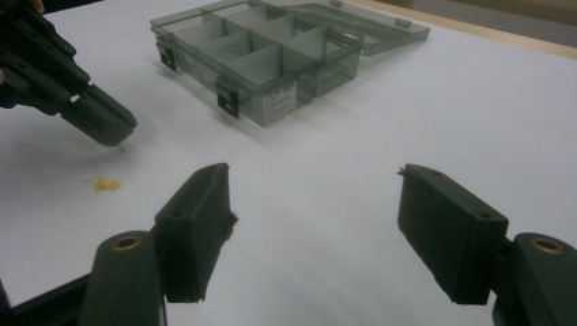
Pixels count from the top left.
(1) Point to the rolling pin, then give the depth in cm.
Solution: no rolling pin in view
